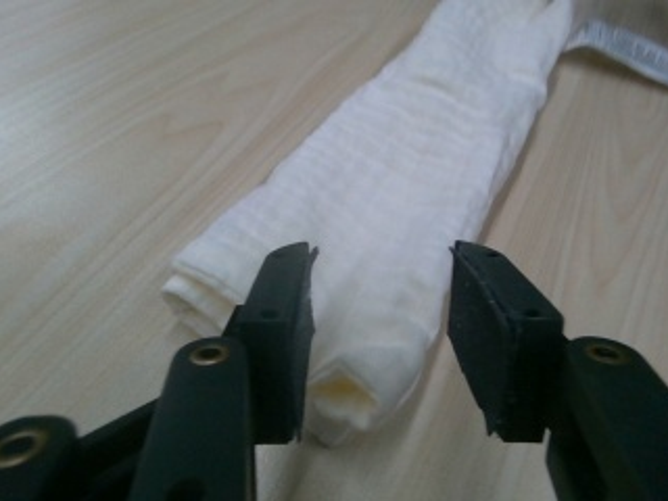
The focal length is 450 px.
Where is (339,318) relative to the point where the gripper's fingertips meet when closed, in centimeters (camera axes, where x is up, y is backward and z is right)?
(-1.1, -1.0, -0.9)

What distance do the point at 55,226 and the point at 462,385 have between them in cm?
14.5

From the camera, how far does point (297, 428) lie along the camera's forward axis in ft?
0.253

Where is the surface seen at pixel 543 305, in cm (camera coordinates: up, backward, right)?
(-0.9, -7.4, 3.5)

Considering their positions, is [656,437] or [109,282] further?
[109,282]

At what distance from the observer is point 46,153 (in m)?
0.175

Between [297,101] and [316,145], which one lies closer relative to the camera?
[316,145]

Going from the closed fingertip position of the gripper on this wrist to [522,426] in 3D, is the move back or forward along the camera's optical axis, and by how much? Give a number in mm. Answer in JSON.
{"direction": "back", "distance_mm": 39}

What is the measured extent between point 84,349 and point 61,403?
0.052ft

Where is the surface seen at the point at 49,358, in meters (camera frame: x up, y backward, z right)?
(-0.031, -0.130, -0.082)

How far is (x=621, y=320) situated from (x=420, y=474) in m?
0.094

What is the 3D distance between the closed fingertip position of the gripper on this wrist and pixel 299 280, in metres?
0.033

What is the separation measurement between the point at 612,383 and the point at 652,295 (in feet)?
0.442

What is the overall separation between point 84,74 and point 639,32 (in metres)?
0.341

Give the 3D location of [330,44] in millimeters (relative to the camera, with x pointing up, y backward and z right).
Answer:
(112, -245, -2)

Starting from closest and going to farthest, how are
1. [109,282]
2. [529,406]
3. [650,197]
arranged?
[529,406] < [109,282] < [650,197]

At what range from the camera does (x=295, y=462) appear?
12.2cm

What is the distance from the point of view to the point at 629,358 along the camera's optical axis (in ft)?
0.217

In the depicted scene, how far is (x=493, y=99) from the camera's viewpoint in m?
0.184

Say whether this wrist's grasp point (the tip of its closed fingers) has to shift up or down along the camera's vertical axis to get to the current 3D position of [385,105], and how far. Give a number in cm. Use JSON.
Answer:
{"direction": "up", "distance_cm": 6.4}

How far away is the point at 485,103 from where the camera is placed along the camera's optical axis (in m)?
0.181

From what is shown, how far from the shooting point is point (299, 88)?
21.9 centimetres

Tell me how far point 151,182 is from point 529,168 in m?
0.161

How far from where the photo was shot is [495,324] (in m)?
0.075

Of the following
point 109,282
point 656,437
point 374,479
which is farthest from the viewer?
point 109,282

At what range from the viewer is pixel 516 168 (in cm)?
20.2

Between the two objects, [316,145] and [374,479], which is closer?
[374,479]
